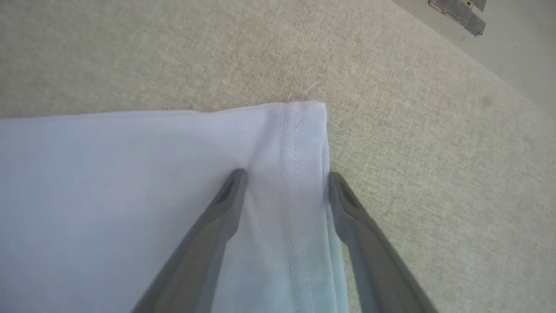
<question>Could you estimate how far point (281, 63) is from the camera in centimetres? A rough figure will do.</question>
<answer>Approximately 11 centimetres</answer>
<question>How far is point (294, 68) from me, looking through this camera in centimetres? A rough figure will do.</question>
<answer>Approximately 11 centimetres</answer>
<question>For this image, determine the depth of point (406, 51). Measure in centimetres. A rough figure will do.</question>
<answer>Approximately 12 centimetres</answer>
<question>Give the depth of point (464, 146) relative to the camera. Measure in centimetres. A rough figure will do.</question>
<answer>Approximately 12 centimetres</answer>
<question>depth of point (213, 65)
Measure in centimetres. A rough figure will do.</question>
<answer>Approximately 11 centimetres</answer>
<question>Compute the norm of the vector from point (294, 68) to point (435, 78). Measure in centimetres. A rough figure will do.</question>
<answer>Approximately 8 centimetres</answer>
